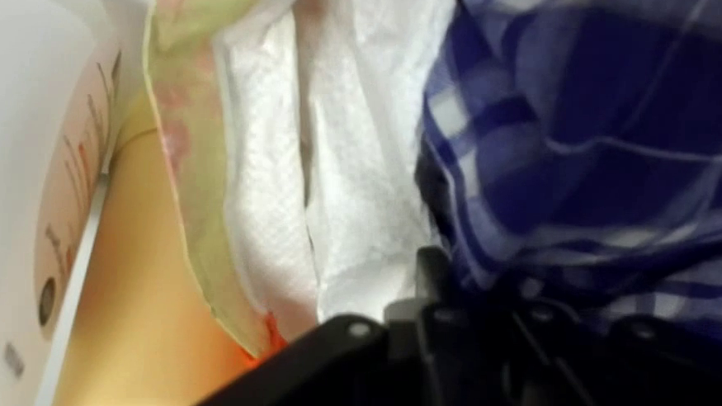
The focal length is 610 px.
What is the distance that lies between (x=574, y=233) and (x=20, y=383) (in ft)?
0.58

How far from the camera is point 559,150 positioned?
0.444 feet

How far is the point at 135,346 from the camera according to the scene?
228 mm

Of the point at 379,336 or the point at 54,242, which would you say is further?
the point at 54,242

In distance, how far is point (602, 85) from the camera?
135 mm

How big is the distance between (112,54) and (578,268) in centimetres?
22.0

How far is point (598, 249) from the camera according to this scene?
0.14 m

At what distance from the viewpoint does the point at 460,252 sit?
5.78 inches

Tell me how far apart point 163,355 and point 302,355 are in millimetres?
136

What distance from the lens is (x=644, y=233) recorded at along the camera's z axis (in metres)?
0.14

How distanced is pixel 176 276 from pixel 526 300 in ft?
0.52

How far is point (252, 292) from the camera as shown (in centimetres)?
20.3

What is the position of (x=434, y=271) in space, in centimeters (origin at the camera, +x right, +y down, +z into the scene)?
(1.8, 1.7, 15.0)

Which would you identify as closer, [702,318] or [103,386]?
[702,318]

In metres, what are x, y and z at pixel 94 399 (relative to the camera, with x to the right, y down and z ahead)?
(-0.098, 0.072, 0.218)

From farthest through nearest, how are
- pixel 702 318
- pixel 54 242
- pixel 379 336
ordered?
pixel 54 242 > pixel 702 318 > pixel 379 336

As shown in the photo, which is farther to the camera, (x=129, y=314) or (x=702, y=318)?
(x=129, y=314)

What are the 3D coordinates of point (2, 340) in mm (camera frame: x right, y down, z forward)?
(-109, 42, 181)

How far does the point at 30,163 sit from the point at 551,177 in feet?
0.56

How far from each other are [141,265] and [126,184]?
0.05 meters

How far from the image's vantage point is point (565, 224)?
138 millimetres

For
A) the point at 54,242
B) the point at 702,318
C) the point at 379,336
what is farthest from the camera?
the point at 54,242

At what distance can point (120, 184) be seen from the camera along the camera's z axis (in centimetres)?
28.8
